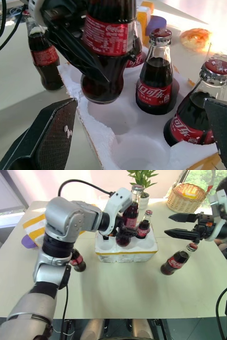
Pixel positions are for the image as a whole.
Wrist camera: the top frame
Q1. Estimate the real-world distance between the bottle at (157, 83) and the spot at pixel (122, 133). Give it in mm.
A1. 87 millimeters.

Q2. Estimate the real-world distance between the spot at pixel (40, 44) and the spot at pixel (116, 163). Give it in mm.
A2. 284 millimeters.

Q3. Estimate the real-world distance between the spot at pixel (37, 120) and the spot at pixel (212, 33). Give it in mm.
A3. 599 millimeters.

